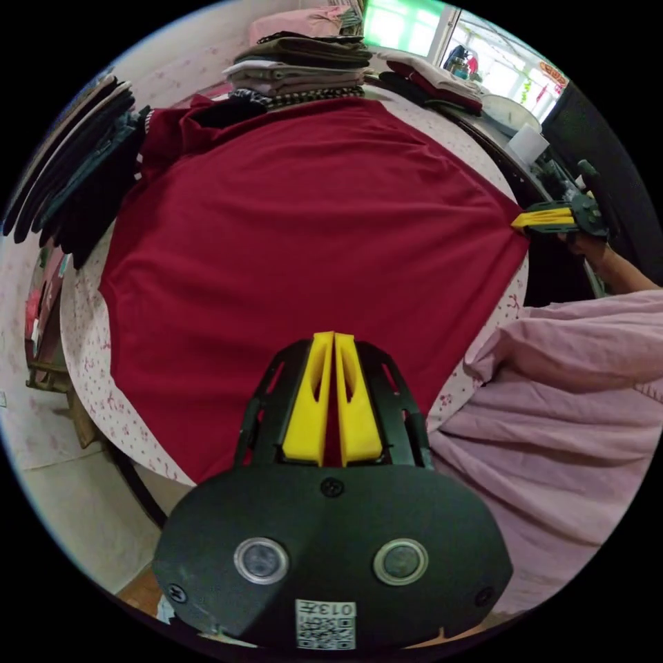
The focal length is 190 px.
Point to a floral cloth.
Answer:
[85, 352]

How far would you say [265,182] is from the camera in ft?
0.61

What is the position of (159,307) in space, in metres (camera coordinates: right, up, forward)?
(-0.185, 0.031, 0.156)

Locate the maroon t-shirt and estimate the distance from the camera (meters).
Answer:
(304, 235), 0.175 meters

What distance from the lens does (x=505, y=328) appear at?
0.545 feet

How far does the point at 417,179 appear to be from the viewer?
0.642ft

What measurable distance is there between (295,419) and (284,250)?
6.13 inches

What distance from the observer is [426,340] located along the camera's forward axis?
0.17 m

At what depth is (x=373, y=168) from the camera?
19.5 centimetres

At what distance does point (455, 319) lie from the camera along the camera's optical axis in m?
0.17

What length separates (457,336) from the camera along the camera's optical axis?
169mm

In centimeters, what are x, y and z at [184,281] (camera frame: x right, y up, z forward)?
(-15.5, 5.7, 16.2)

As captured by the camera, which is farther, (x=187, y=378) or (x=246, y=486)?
(x=187, y=378)

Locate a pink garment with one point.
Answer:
(573, 414)

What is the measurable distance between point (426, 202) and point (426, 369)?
0.657 feet

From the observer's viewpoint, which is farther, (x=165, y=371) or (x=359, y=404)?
(x=165, y=371)

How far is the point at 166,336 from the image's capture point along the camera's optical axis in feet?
0.50

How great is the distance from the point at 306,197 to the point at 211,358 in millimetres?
193

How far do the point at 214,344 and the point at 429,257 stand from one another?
0.743 ft
